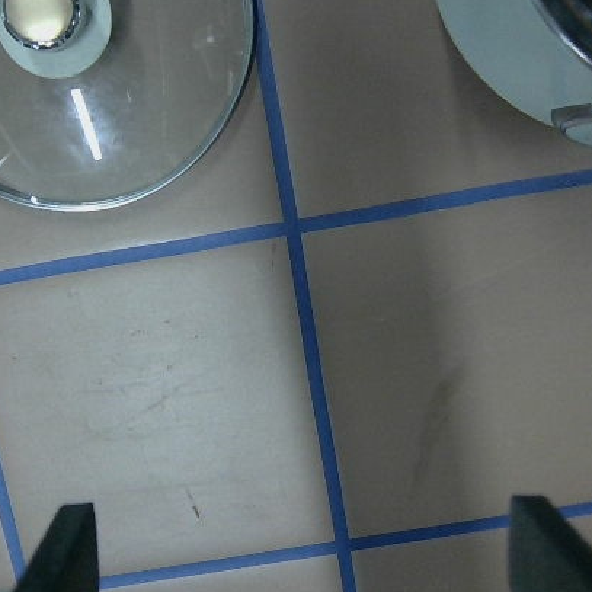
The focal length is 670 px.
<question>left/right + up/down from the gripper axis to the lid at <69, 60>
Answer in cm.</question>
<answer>Left 11.8 centimetres, then up 15.9 centimetres</answer>
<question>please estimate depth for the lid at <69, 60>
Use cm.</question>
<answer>About 40.1 centimetres</answer>
